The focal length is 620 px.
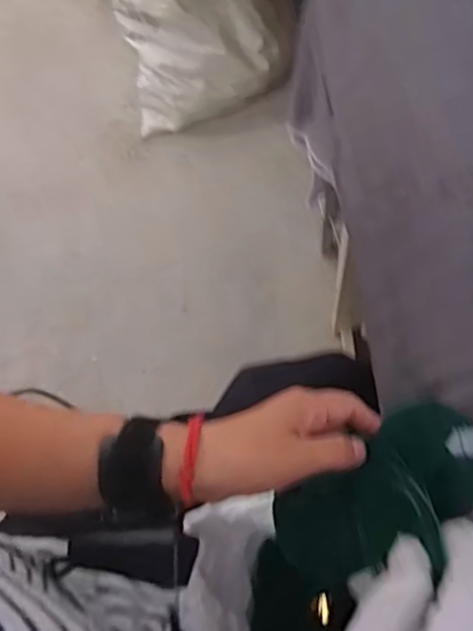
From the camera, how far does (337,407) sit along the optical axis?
41.6cm

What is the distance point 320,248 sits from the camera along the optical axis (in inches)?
44.42

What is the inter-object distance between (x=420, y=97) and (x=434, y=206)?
10.9cm

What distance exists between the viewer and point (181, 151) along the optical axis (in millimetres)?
1265

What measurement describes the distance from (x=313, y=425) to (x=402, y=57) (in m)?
0.345

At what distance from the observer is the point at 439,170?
0.501 meters

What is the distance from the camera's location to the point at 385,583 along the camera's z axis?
33.2 cm

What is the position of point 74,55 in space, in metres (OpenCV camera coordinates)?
(-0.364, -0.612, 1.442)

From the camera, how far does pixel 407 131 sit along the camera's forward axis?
20.08 inches

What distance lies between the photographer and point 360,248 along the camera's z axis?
0.492 m

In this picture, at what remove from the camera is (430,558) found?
0.327 meters

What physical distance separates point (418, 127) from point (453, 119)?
0.117 ft

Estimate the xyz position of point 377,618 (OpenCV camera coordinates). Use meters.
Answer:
(0.073, 0.145, 0.324)

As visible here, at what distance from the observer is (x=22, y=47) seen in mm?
1486

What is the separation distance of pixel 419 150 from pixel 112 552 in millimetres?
373

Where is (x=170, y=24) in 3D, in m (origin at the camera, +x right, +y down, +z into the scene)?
(-0.116, -0.537, 1.100)

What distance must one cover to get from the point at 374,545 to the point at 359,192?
0.265m
